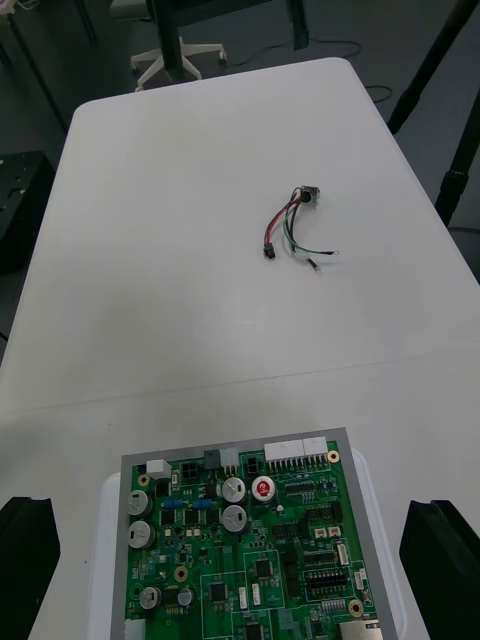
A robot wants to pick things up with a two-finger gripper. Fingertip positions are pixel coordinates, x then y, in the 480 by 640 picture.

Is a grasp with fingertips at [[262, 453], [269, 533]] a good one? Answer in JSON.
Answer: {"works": true}

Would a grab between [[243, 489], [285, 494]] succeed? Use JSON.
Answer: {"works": false, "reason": "blocked"}

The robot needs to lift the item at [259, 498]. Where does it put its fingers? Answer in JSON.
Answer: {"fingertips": [[264, 469], [265, 514]]}

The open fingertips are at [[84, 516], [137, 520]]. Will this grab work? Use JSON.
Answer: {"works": false, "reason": "finger_hits_object"}

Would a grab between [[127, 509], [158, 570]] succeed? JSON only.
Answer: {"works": false, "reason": "blocked"}

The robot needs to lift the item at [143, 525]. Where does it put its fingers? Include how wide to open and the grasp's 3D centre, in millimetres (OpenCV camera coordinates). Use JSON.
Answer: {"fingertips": [[115, 534], [170, 537]], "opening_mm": 45, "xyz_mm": [-71, 166, 302]}

